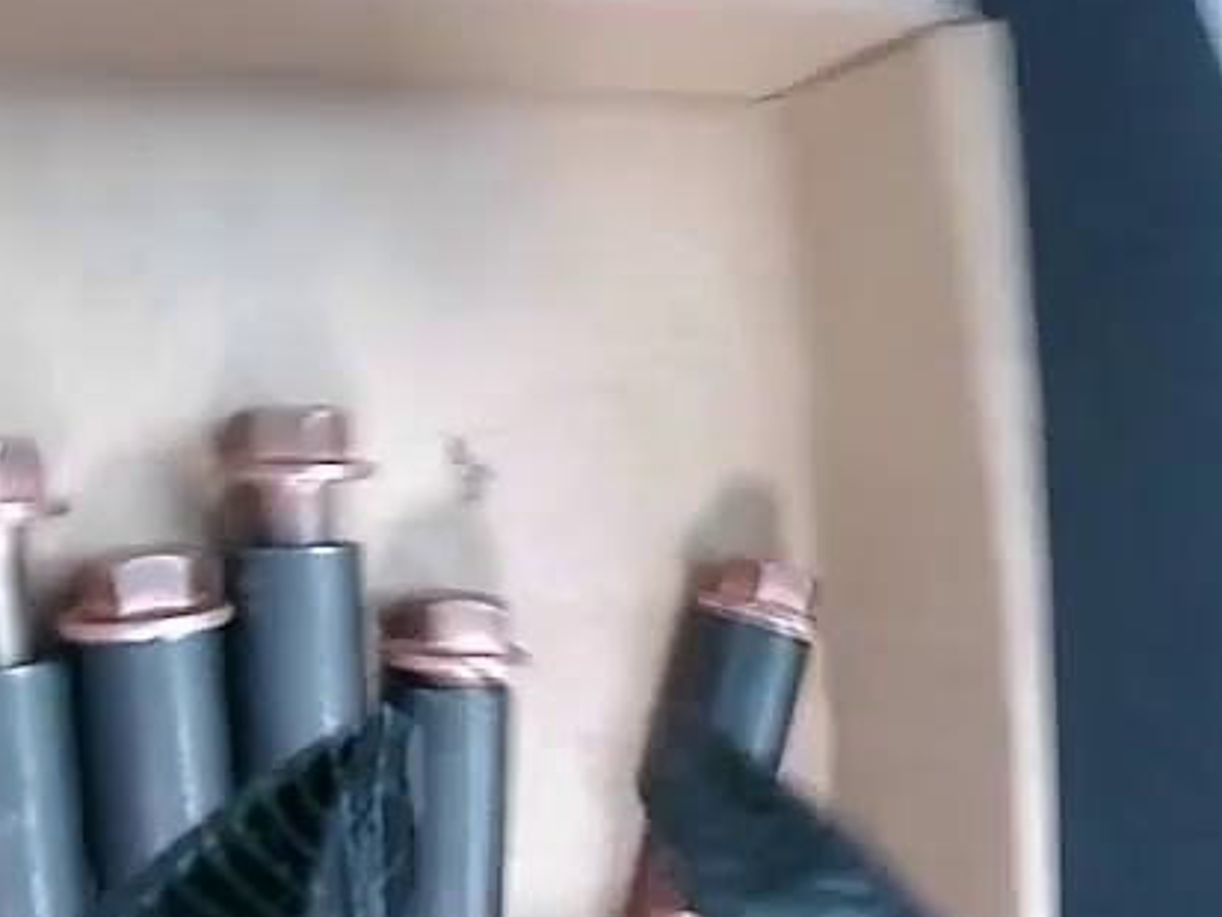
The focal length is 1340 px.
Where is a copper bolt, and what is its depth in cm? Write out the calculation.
Location: (288, 457)
Opposite edges: (226, 474), (368, 474)
Apparent size = 368 - 226 = 142 px
Physical size ≈ 2.1 cm
Distance from the camera = focal length * physical size / apparent size = 1340 * 2.1 / 142 = 19.8 cm
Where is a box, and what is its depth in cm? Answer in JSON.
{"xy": [637, 232], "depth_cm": 23.2}
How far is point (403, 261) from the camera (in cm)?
21.3
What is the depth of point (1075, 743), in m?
0.295
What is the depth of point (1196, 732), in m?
0.316
